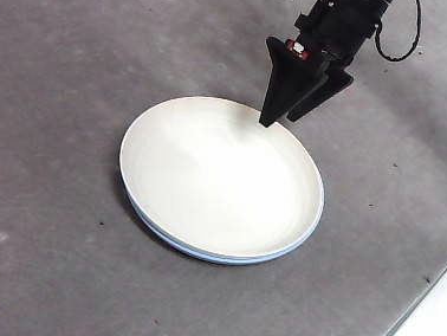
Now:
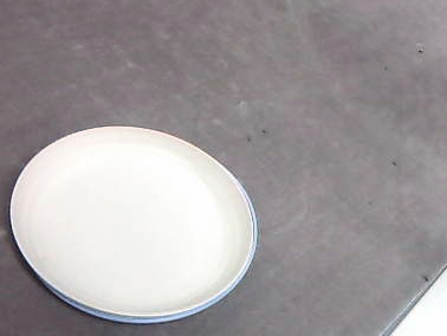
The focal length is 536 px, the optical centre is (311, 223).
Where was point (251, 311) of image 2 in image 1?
[252, 314]
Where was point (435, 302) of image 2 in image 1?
[437, 303]
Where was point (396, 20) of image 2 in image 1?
[396, 22]
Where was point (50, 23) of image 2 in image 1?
[50, 28]
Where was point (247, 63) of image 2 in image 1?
[247, 66]
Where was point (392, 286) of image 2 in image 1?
[393, 288]
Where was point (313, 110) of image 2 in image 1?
[314, 113]
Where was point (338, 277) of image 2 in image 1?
[340, 279]
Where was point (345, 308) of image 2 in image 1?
[347, 309]
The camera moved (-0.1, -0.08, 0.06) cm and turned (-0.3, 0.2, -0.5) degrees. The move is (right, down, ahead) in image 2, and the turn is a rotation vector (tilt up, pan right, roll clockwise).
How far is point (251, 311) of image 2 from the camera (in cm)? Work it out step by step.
In image 1: (252, 314)
Lens distortion: small
With the camera's turn undone = (252, 314) rotated by (0.3, -0.2, 0.5) degrees = (249, 311)
Parallax in x = 249 - 251 = -2 px, too small to triangulate
Depth ≈ 48.7 cm
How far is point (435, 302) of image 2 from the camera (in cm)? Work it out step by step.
In image 1: (437, 303)
Lens distortion: small
With the camera's turn undone = (437, 303) rotated by (0.3, -0.2, 0.5) degrees = (434, 301)
Parallax in x = 434 - 435 = -1 px, too small to triangulate
Depth ≈ 55.6 cm
